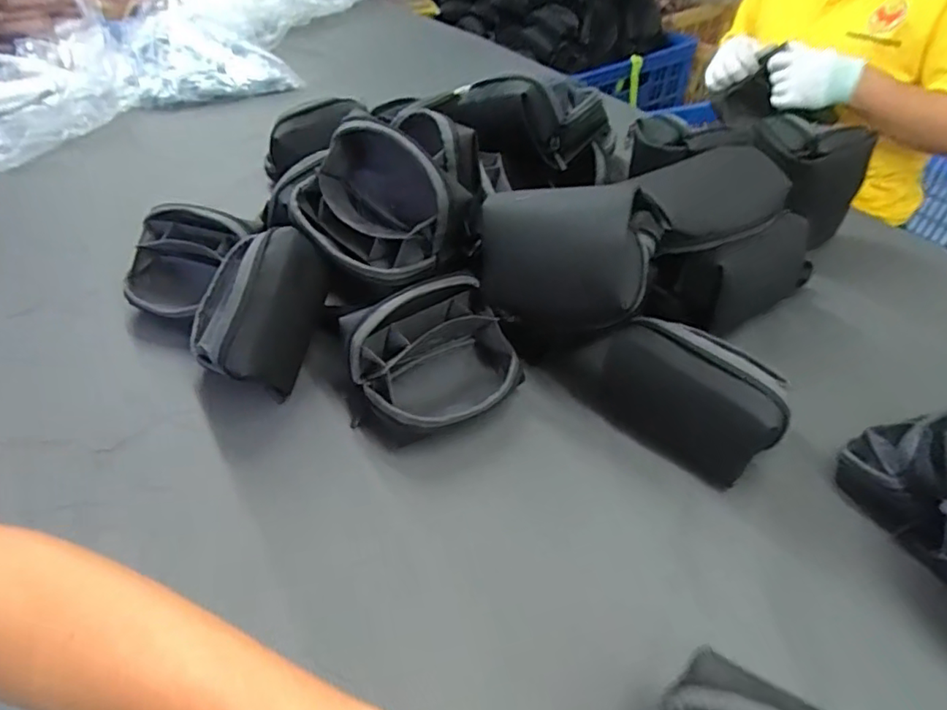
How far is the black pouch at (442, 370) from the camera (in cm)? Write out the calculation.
Opposite edges: (352, 424), (518, 357)
Actual span ≈ 18.4 cm
Span in the image = √((518 − 352)² + (424 − 357)²) = 179 px
Focal length ≈ 570 px
Depth = focal length × actual span ÷ span in the image = 570 × 18.4 ÷ 179 = 58.6 cm
